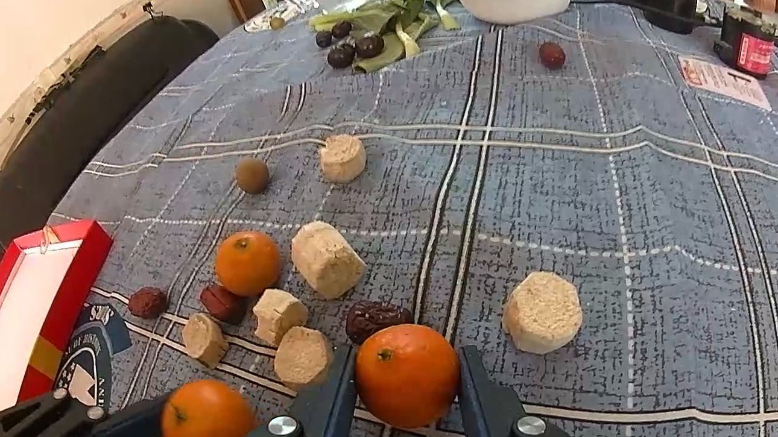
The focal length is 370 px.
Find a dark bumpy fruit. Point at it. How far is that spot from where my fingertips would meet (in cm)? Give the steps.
Where the fingertips would meet: at (409, 362), depth ≈ 12.9 cm
Dark bumpy fruit: at (368, 318), depth ≈ 13.8 cm
Ahead = object depth - fingertip depth = 13.8 - 12.9 = 0.9 cm
Right of the fingertips ≈ -1.5 cm
Down from the fingertips ≈ -1.4 cm
Total distance = sqrt(ahead^2 + right^2 + down^2) = sqrt(0.9^2 + (-1.5)^2 + (-1.4)^2) = 2.2 cm
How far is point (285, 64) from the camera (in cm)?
35.4
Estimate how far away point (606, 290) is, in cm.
13.5
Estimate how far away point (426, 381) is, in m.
0.101
